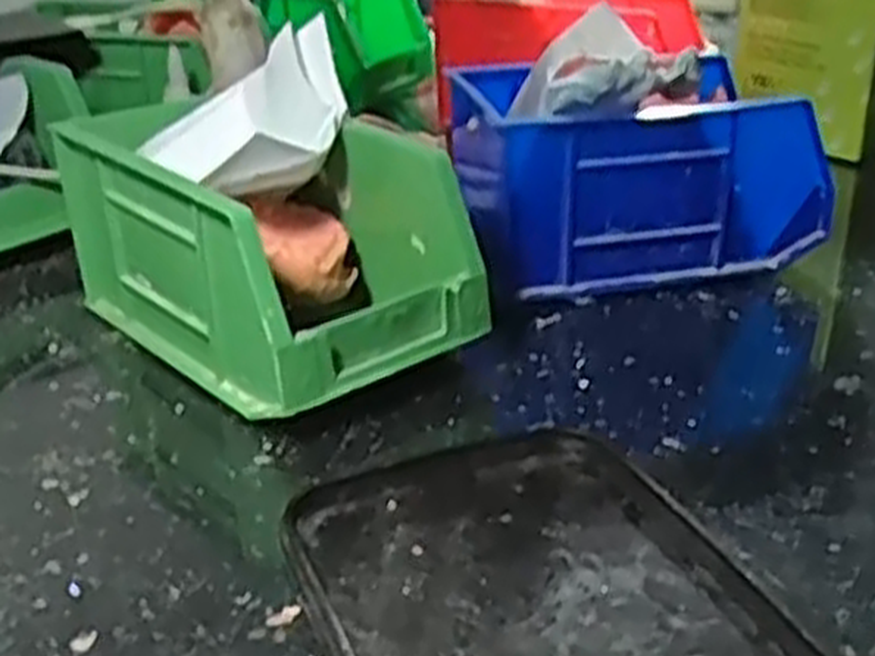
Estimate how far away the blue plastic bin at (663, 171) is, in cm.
56.1
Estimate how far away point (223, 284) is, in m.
0.43
